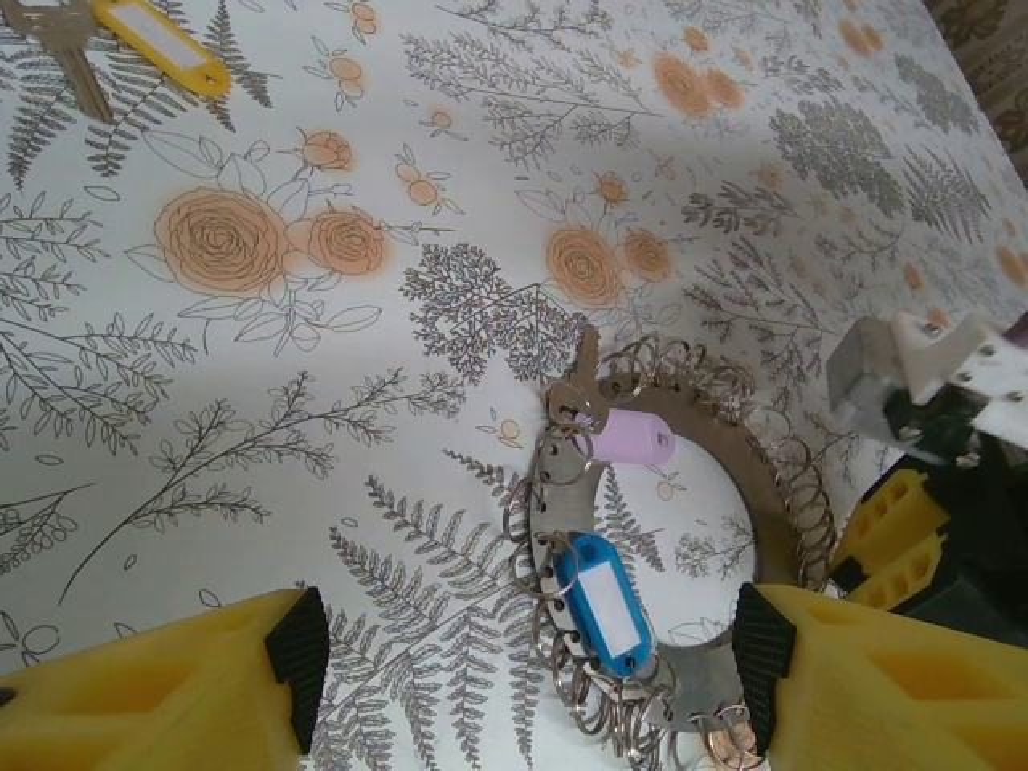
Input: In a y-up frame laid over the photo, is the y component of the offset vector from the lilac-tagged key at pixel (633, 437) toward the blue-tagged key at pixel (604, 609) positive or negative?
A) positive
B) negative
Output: B
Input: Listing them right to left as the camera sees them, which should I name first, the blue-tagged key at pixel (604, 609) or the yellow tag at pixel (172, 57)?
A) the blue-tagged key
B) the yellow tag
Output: A
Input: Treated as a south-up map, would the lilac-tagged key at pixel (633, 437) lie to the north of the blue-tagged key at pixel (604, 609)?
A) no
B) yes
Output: A
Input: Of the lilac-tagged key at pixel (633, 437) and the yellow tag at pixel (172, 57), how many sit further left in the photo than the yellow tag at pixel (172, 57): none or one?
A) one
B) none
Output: B
